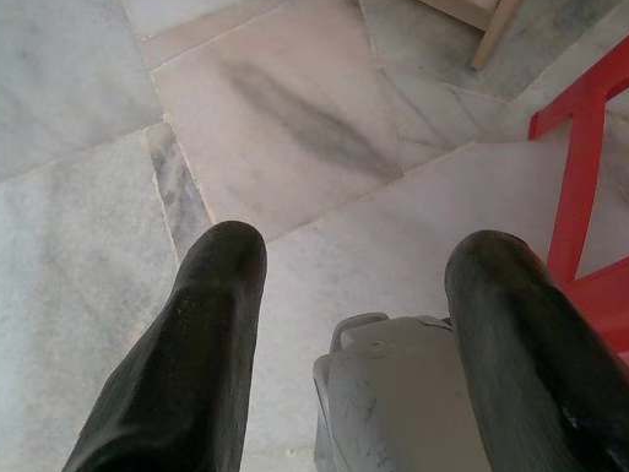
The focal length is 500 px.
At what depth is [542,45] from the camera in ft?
2.171

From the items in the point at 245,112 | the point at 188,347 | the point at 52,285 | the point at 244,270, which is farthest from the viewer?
the point at 245,112

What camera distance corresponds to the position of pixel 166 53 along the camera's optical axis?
2.139 ft

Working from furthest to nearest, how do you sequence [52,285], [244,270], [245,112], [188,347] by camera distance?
1. [245,112]
2. [52,285]
3. [244,270]
4. [188,347]

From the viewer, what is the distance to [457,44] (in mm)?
659

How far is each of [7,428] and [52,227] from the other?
21.6 centimetres

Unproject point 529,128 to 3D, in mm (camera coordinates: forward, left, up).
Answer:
(623, -269, 135)

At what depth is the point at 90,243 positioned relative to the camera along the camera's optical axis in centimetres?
57.0

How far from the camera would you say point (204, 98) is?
0.630m

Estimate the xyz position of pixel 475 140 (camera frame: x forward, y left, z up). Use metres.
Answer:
(0.615, -0.198, 0.117)

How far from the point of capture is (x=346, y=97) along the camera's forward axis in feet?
2.076

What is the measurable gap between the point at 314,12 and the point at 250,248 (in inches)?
25.68

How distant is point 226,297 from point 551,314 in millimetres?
46

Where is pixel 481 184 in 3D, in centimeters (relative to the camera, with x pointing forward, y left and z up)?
(59.6, -19.9, 6.1)

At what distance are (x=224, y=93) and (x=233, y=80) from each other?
0.022 metres

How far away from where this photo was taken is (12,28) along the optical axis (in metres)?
0.665

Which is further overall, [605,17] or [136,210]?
[605,17]

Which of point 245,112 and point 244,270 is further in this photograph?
point 245,112

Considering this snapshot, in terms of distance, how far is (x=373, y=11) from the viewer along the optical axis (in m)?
0.674

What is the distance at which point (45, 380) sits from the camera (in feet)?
1.708

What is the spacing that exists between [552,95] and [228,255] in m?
0.663

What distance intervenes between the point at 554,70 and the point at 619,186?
17.5cm

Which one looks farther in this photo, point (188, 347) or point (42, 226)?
point (42, 226)
